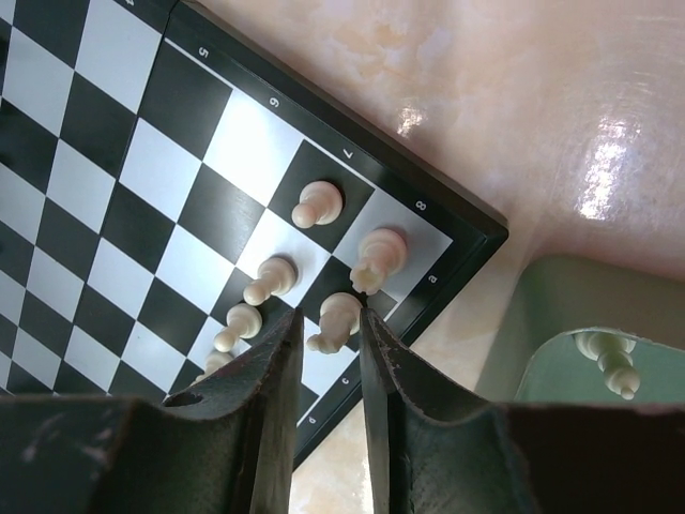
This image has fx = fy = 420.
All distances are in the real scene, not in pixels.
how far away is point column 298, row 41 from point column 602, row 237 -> about 5.1 inches
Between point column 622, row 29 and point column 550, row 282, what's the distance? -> about 3.1 inches
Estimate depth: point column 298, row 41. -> about 6.0 inches
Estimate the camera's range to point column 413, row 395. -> about 3.0 inches
